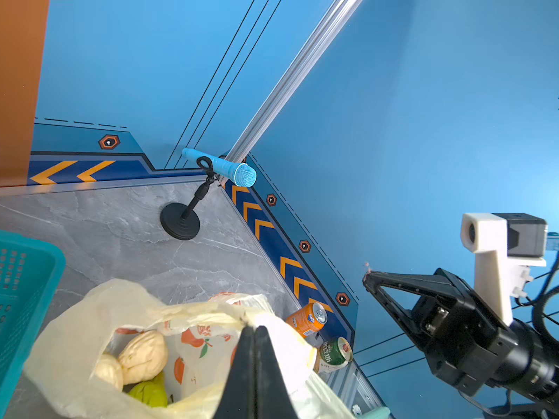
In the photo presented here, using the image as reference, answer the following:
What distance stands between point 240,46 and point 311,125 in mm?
323

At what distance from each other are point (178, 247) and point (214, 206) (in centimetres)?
23.0

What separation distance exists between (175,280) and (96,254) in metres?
0.174

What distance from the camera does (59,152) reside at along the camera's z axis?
0.445 metres

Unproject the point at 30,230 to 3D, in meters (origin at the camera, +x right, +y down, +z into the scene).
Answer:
(-0.467, 0.037, 0.395)

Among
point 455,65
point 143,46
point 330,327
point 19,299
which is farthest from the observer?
point 330,327

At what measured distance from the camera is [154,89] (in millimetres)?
490

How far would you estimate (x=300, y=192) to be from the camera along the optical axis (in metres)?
0.840

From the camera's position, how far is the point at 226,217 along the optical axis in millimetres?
813

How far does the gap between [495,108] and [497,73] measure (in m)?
0.072

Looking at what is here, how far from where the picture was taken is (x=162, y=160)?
0.682 m

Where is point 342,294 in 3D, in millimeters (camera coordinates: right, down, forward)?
(207, 267, 823)

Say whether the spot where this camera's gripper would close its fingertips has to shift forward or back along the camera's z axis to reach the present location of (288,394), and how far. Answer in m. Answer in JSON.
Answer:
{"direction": "back", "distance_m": 0.032}

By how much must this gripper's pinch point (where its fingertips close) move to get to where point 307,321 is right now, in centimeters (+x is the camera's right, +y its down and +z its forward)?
(8.5, 24.3, 57.8)

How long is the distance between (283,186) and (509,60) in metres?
0.623

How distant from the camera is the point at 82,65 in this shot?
0.363 metres

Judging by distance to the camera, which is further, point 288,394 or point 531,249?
point 531,249

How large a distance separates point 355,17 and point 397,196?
0.490m

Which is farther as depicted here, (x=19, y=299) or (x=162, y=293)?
(x=162, y=293)

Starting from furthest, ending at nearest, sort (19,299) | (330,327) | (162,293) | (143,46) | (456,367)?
(330,327) → (162,293) → (143,46) → (19,299) → (456,367)

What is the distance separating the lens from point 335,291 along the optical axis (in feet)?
2.733

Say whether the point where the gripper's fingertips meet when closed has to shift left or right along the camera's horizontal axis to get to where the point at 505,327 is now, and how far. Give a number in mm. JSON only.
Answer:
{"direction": "right", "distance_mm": 199}

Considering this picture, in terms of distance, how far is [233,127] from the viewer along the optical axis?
801 mm

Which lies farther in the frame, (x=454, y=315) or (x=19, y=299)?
(x=19, y=299)

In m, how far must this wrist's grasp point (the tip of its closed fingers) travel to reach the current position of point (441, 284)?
0.237

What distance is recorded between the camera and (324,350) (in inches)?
26.41

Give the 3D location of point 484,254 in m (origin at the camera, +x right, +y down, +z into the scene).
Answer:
(0.192, 0.039, 0.243)
